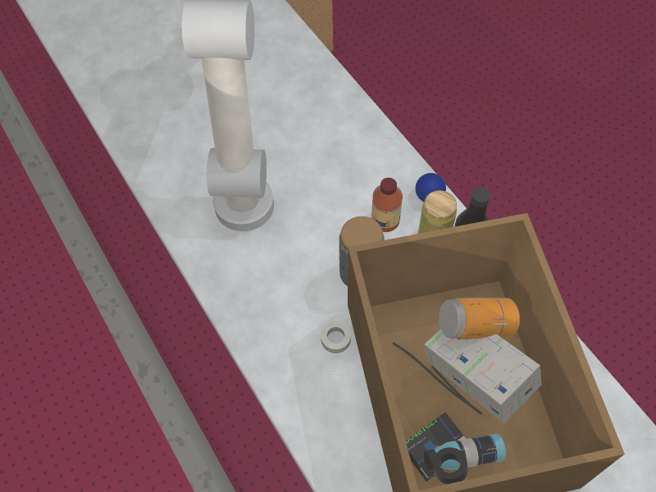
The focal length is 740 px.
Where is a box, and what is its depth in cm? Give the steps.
Pixel: (486, 371)
Opposite edges: (452, 337), (527, 398)
Size in pixels = √((527 - 452)² + (398 - 337)²) = 97 px
Actual size ≈ 14.7 cm
Depth = focal length · actual size / size in pixels = 740 · 14.7 / 97 = 112.1 cm
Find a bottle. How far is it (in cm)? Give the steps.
Pixel: (387, 204)
Opposite edges: (373, 204), (401, 205)
Size in pixels = √((401 - 373)² + (205 - 204)²) = 28 px
Actual size ≈ 5.3 cm
Depth = focal length · actual size / size in pixels = 740 · 5.3 / 28 = 140.1 cm
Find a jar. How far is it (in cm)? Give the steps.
Pixel: (438, 211)
Opposite edges: (421, 210), (455, 216)
Size in pixels = √((455 - 421)² + (216 - 210)²) = 35 px
Actual size ≈ 6.1 cm
Depth = focal length · actual size / size in pixels = 740 · 6.1 / 35 = 129.0 cm
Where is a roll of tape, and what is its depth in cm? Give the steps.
Pixel: (335, 328)
Opposite edges: (335, 321), (335, 353)
Size in pixels = 353 - 321 = 32 px
Actual size ≈ 5.7 cm
Depth = focal length · actual size / size in pixels = 740 · 5.7 / 32 = 131.8 cm
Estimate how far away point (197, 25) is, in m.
1.130
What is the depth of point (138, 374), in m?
0.731
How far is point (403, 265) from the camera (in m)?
1.262
